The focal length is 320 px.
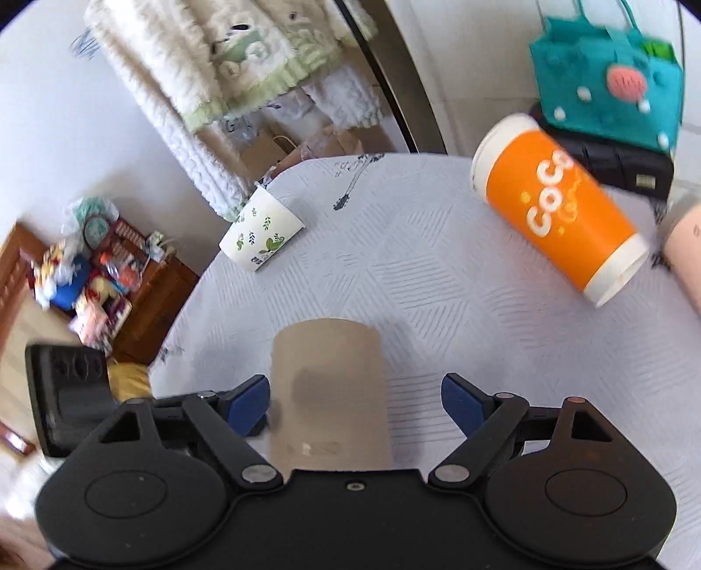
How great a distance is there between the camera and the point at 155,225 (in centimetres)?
119.0

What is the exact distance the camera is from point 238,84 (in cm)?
53.6

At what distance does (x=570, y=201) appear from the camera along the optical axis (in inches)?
6.51

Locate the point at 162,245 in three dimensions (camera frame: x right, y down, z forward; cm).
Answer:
(-68.6, -21.8, 101.2)

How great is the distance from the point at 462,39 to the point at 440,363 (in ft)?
2.508

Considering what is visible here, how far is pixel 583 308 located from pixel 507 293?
0.061 m

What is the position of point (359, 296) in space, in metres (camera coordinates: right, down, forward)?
(0.006, -0.009, 0.283)

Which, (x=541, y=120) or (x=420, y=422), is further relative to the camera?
(x=541, y=120)

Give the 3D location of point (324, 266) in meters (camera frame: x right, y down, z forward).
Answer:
(-0.028, -0.039, 0.319)

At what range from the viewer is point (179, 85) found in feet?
1.462

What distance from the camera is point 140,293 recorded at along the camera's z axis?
0.922 m

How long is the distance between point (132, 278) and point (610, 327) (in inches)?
47.80

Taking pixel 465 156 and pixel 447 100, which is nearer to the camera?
pixel 447 100

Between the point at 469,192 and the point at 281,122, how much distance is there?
127.1 centimetres

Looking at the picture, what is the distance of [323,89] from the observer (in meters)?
0.807

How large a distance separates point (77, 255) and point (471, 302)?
1.263 m

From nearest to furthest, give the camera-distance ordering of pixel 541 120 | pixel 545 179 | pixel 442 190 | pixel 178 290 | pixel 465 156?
pixel 545 179 < pixel 442 190 < pixel 541 120 < pixel 465 156 < pixel 178 290

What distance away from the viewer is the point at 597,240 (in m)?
0.155

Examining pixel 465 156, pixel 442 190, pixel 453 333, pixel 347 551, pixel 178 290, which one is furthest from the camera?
pixel 178 290

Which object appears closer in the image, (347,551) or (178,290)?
(347,551)

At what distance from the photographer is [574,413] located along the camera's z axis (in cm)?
7.4

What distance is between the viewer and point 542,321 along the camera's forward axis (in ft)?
0.664

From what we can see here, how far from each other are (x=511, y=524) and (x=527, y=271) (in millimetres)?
225
